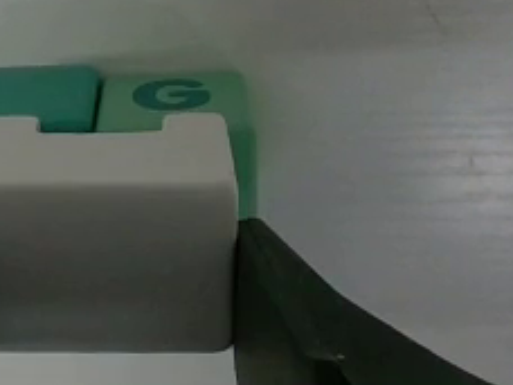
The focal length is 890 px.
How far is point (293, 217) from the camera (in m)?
0.197
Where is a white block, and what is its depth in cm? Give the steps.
Position in the image: (91, 242)
Endpoints: (90, 136), (90, 350)
Size in the image = 350 − 136 = 214 px
Physical size ≈ 3.4 cm
Distance = focal length × physical size ÷ size in the image = 890 × 3.4 ÷ 214 = 14.1 cm
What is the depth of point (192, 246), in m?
0.133
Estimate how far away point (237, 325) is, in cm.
13.4
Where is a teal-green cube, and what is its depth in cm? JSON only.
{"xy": [59, 95], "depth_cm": 17.0}
